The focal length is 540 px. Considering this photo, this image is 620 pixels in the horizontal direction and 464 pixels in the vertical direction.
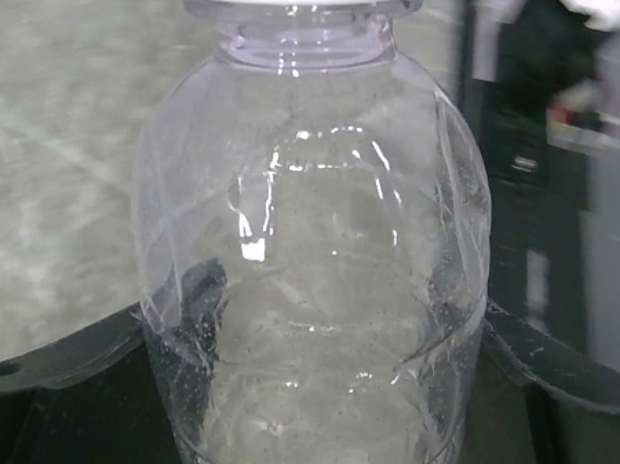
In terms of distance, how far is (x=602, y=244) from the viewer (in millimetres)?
496

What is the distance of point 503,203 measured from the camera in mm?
506

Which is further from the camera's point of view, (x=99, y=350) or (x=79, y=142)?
(x=79, y=142)

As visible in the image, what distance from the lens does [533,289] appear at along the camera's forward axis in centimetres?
47.5

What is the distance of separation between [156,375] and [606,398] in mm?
77

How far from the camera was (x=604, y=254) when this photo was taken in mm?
493

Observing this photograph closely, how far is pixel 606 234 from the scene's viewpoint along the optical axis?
50.0 centimetres

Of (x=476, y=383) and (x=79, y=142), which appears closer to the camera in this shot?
(x=476, y=383)

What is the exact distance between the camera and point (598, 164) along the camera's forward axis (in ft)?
1.743

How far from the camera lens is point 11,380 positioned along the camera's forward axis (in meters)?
0.074

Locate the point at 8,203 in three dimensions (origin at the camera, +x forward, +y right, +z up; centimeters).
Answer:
(47.5, -25.6, 2.5)

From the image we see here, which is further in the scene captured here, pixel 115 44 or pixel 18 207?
pixel 115 44

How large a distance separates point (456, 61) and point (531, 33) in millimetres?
136

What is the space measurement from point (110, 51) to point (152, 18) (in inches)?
2.28

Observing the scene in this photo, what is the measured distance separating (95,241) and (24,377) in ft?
1.368

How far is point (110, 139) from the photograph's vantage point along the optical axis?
0.506m

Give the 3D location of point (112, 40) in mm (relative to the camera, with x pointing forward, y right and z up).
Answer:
(549, -198, 193)

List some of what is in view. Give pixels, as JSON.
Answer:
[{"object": "clear bottle", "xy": [310, 293]}]
